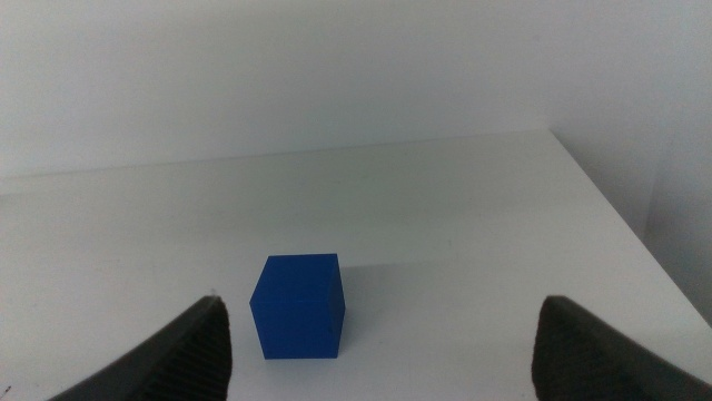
The left-right offset of the blue cube at pixel (297, 305) with respect to the end effector is 1.6 inches left.
Looking down the gripper's axis, the fingertips are behind the blue cube at pixel (297, 305) by 6.5 inches.
